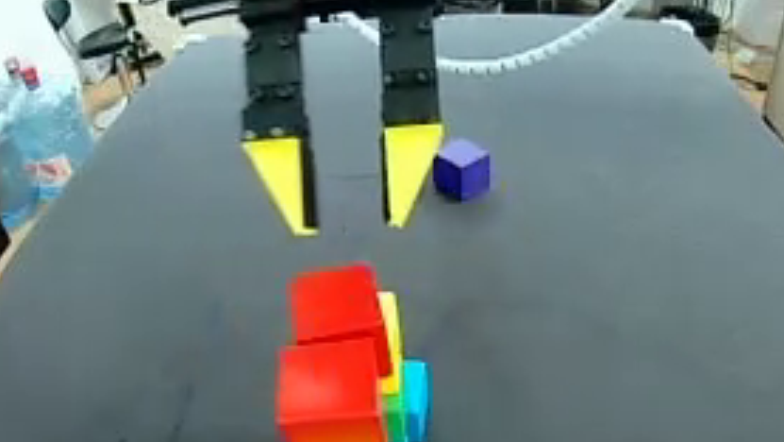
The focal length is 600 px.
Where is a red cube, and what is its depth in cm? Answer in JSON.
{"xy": [326, 406], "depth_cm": 17.7}
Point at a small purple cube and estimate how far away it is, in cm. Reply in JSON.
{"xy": [465, 165], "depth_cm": 40.6}
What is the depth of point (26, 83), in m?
1.751
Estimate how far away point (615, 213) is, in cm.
40.2
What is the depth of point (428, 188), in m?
0.442
